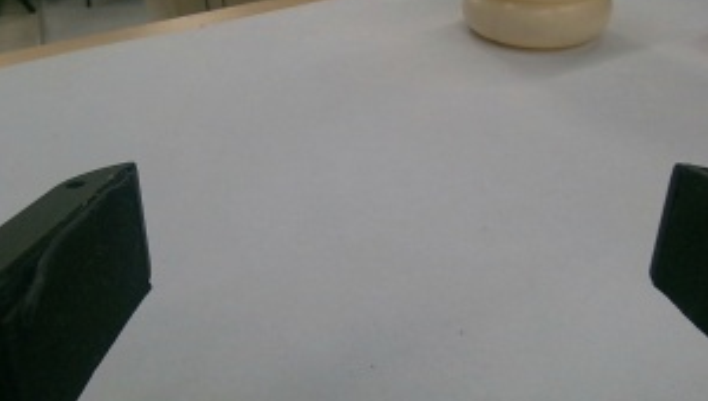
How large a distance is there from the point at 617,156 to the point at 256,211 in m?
0.172

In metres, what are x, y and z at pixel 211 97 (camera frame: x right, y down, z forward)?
(-0.088, -0.063, 0.308)

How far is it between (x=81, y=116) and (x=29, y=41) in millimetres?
2586

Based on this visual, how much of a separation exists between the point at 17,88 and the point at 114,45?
8.0 centimetres

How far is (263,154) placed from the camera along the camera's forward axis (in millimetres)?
257

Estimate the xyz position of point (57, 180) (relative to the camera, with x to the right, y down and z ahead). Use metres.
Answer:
(-0.143, -0.010, 0.243)

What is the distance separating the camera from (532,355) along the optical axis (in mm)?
162

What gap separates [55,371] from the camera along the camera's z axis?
65 mm

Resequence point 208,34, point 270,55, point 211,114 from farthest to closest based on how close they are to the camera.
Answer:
1. point 208,34
2. point 270,55
3. point 211,114

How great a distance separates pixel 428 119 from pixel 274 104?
9.0 cm

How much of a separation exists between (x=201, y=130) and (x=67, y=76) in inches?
5.42

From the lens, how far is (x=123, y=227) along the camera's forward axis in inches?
3.20

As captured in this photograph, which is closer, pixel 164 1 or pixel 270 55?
pixel 270 55

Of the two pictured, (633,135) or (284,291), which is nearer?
(284,291)

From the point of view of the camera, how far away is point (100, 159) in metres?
0.257

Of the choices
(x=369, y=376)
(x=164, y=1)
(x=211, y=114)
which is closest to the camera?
(x=369, y=376)

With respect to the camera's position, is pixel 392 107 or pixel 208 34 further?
pixel 208 34

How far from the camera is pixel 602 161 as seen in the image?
24.3 centimetres

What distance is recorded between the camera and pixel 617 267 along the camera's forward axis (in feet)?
0.621

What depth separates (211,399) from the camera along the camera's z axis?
152 mm

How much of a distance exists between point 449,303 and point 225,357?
0.076 m

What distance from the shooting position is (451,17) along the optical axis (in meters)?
0.407

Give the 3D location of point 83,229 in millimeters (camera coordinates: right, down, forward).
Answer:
(-38, 4, 70)
